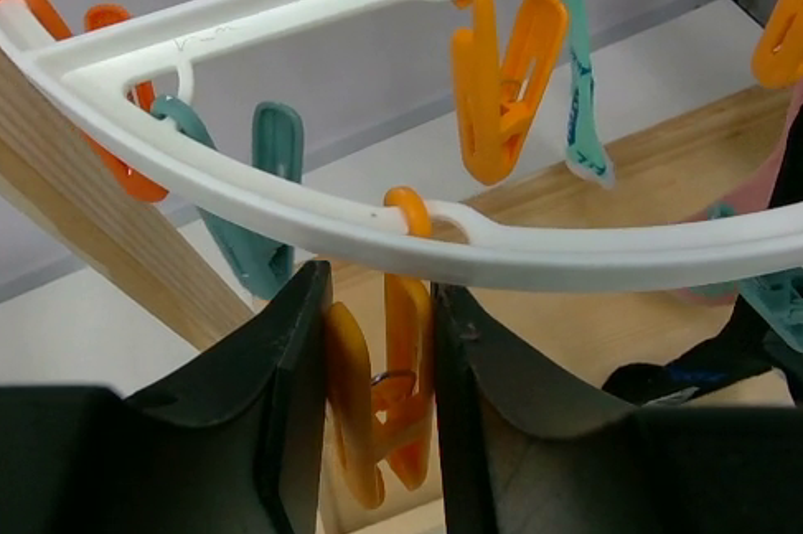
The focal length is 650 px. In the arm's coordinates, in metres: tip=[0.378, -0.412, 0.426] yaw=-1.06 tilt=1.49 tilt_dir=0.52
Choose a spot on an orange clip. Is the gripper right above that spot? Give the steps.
Orange clip: pixel (399, 393)
Spot straight below the gripper: (483, 529)
Error right in the picture ≈ 0.005 m (measured parallel to the ground, though from here the point appears left of the landing spot)
Error up in the picture ≈ -0.027 m (measured parallel to the ground, though from here the point appears above the landing spot)
Picture right, in the arm's axes = (cos(yaw), sin(yaw)) = (cos(-1.06), sin(-1.06)) = (0.489, -0.872)
Picture up, in the arm's axes = (-sin(yaw), cos(yaw)) = (0.872, 0.489)
Move = error right × picture right + error up × picture up = 0.005 × (0.489, -0.872) + (-0.027) × (0.872, 0.489) = (-0.021, -0.018) m
Target = tip + move = (0.378, -0.412) + (-0.021, -0.018) = (0.357, -0.430) m
Distance to move = √((-0.021)² + (-0.018)²) = 0.028 m
Lined up (within 0.02 m)? 0.028 ≥ 0.02, so no
